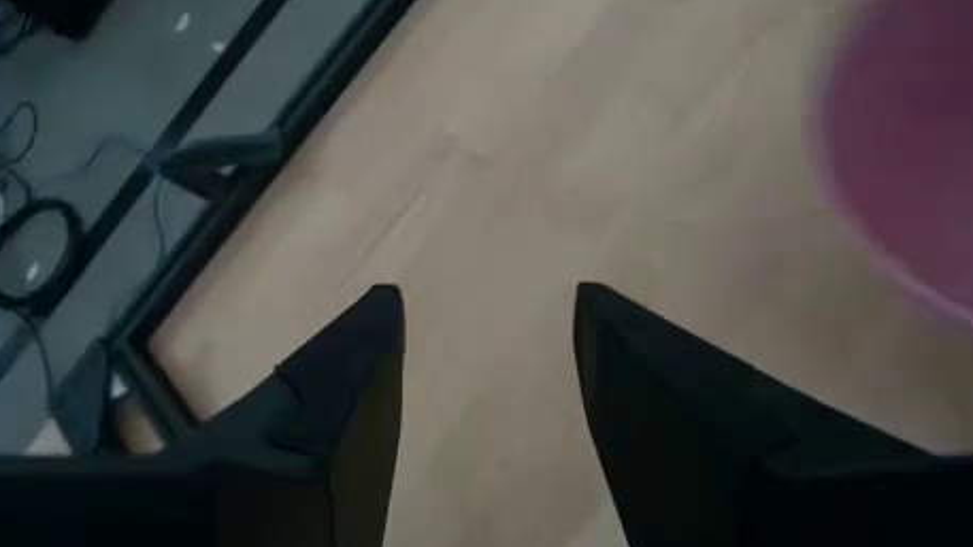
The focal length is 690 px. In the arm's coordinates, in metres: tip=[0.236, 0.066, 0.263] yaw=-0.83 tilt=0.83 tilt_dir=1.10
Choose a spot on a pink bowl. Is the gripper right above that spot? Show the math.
Pink bowl: at (971, 73)
Spot straight below the gripper: (657, 442)
Error right in the picture ~ 0.121 m
Error up in the picture ~ 0.095 m
Picture right, in the arm's axes = (cos(yaw), sin(yaw)) = (cos(-0.83), sin(-0.83)) = (0.675, -0.738)
Picture up, in the arm's axes = (-sin(yaw), cos(yaw)) = (0.738, 0.675)
Move = error right * picture right + error up * picture up = 0.121 * (0.675, -0.738) + 0.095 * (0.738, 0.675) = (0.152, -0.025) m
New position = tip + move = (0.236, 0.066) + (0.152, -0.025) = (0.388, 0.041) m
Length of the move = sqrt(0.152**2 + (-0.025)**2) = 0.154 m
Lined up (within 0.02 m)? 0.154 >= 0.02, so no
